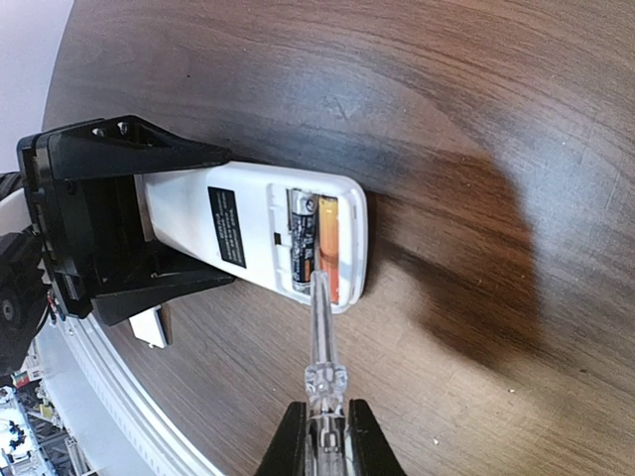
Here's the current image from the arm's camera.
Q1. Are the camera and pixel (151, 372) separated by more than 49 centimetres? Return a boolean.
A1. False

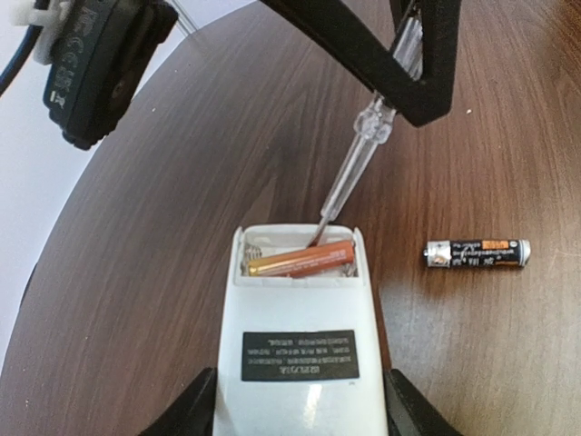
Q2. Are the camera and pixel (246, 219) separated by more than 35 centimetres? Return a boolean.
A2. False

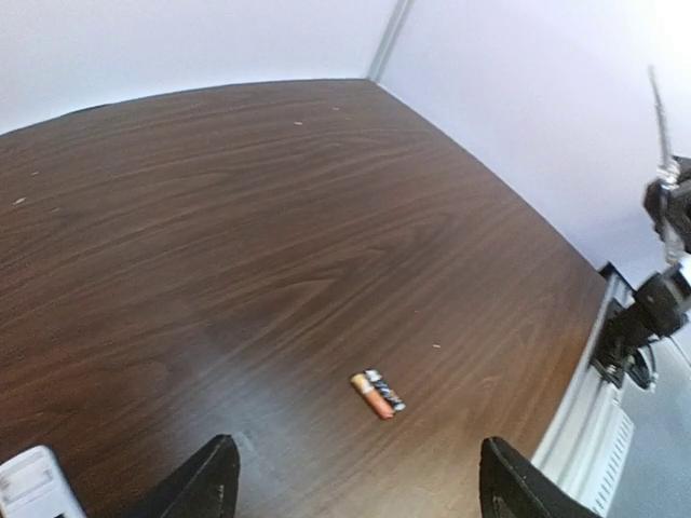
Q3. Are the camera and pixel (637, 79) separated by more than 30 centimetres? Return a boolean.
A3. True

